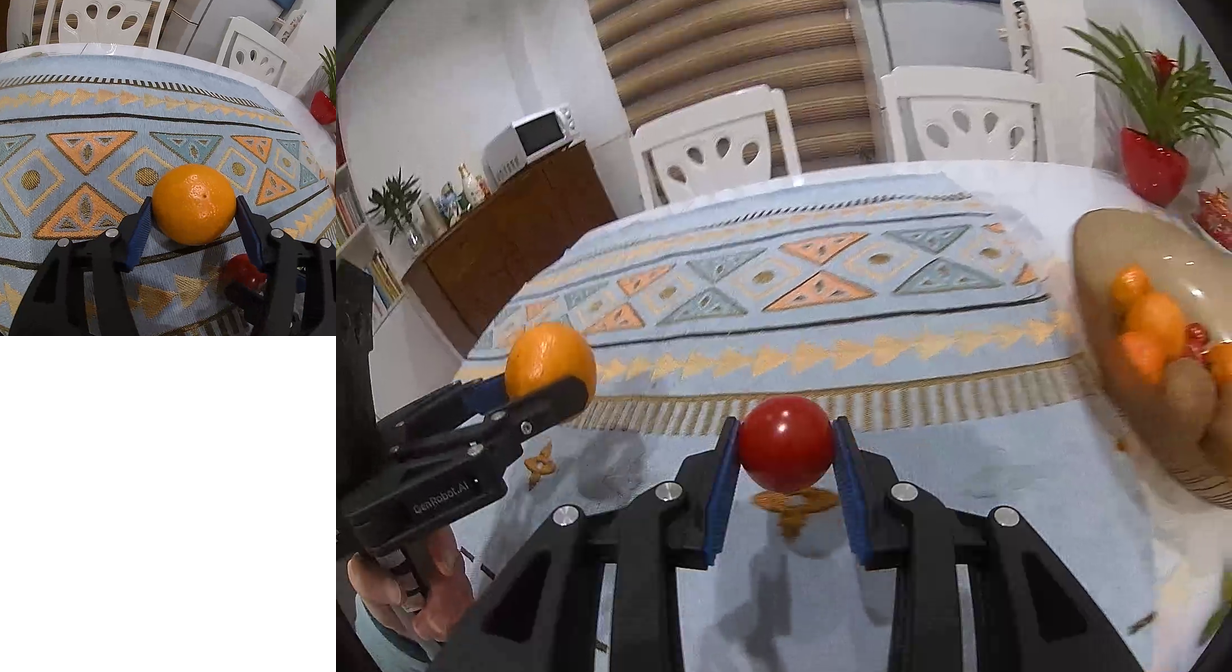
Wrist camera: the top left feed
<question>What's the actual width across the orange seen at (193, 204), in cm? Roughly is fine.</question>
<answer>5 cm</answer>
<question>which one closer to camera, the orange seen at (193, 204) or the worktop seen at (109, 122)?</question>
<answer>the orange</answer>
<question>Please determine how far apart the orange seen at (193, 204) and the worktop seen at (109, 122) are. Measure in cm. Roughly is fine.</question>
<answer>11 cm</answer>
